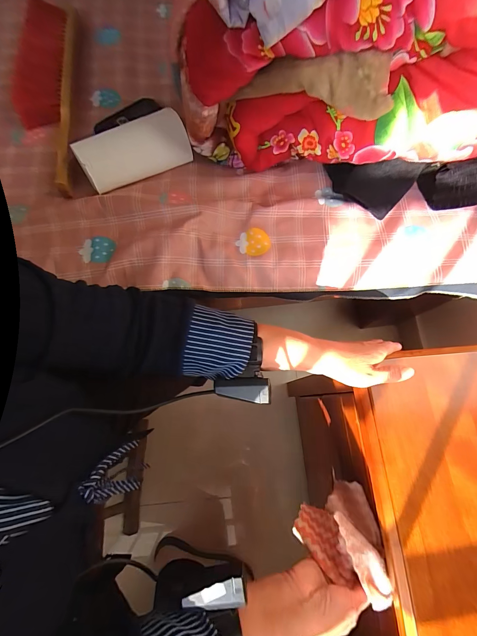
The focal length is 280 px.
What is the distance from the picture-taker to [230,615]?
292 millimetres

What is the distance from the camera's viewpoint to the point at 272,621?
0.986 ft

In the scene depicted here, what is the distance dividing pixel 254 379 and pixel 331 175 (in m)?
0.330

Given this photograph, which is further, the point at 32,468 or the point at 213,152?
the point at 213,152

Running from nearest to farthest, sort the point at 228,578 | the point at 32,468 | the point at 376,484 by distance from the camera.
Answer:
the point at 32,468 < the point at 228,578 < the point at 376,484

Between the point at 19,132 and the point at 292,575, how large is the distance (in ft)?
2.467

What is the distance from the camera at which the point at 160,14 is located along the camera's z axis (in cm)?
59.0

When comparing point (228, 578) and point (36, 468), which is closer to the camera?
point (36, 468)

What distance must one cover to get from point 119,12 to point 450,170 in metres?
0.682

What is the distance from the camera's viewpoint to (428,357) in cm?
39.8

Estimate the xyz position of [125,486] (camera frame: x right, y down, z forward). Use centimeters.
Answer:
(-12.9, 19.3, 32.0)

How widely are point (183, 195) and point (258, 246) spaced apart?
139 mm

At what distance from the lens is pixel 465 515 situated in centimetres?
34.4

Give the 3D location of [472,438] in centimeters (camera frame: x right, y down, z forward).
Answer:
(30.7, 15.8, 37.2)

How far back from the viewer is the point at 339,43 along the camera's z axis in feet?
0.965

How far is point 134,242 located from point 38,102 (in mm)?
281

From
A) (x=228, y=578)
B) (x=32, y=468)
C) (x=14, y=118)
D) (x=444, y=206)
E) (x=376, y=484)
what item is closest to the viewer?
(x=32, y=468)

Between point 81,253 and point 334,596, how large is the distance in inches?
21.08

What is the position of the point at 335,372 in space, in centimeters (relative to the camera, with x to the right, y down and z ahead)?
(12.0, 6.7, 34.9)

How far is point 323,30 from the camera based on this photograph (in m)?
0.278

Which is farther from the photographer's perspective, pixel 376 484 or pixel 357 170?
pixel 357 170

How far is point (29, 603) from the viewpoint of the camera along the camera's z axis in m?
0.202

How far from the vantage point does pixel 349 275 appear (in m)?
0.422
